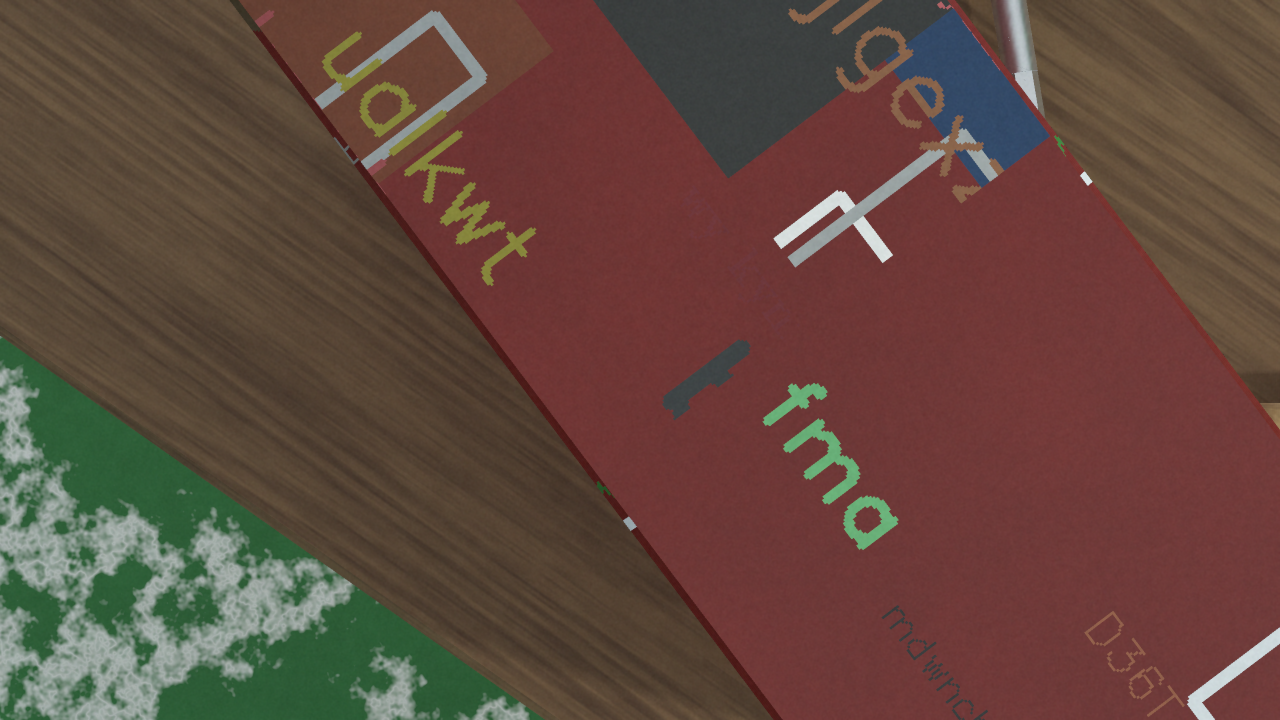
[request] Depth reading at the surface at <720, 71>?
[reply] 0.221 metres
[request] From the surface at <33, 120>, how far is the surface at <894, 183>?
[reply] 0.253 metres
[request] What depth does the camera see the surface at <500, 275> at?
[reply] 0.221 metres
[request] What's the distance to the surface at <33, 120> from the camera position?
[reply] 0.425 metres
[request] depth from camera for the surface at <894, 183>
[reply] 0.221 metres
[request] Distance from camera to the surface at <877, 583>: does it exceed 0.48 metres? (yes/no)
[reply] No
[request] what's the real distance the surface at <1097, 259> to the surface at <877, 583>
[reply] 0.040 metres
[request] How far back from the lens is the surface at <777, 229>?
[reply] 0.221 metres
